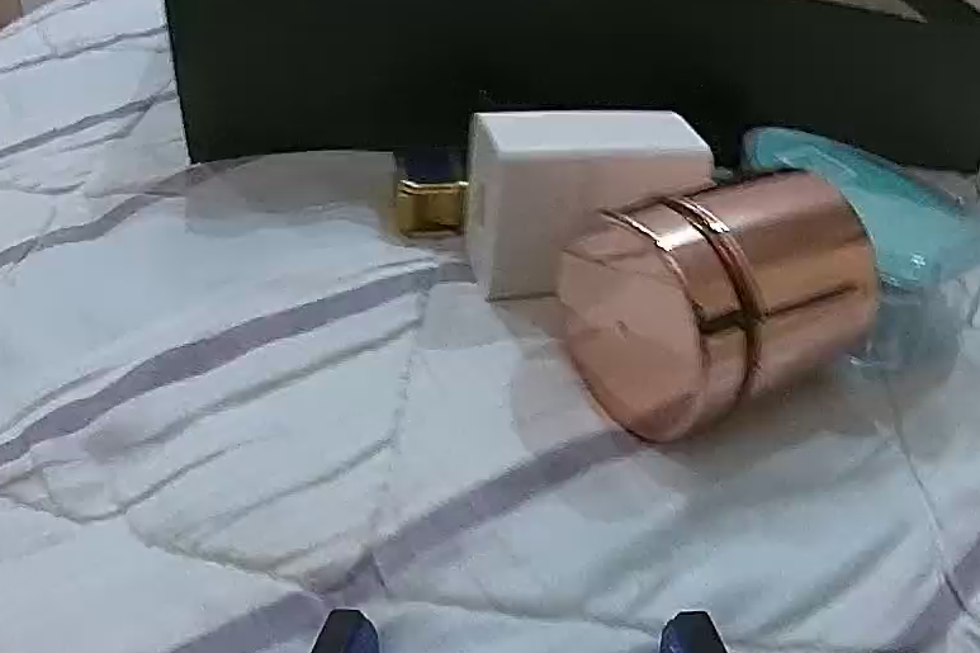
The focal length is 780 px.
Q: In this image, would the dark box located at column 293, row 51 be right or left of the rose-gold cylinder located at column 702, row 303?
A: Left.
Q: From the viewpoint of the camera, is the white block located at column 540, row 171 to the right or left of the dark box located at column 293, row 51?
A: Right.
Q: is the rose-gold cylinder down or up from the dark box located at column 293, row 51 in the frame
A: Down.
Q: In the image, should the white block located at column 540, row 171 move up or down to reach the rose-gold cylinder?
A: Down.
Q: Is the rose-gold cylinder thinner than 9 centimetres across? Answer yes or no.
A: Yes.
